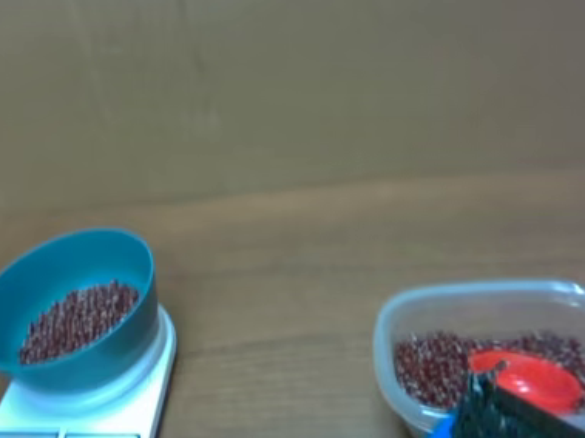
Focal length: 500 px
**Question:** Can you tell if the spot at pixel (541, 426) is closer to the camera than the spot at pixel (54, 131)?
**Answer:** yes

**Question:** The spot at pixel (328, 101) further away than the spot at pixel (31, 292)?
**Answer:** yes

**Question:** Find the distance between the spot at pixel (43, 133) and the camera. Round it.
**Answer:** 65 cm

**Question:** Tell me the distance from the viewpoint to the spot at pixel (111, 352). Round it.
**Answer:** 38 cm

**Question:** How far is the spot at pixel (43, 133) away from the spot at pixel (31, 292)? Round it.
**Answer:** 28 cm

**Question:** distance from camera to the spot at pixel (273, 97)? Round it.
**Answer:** 61 cm

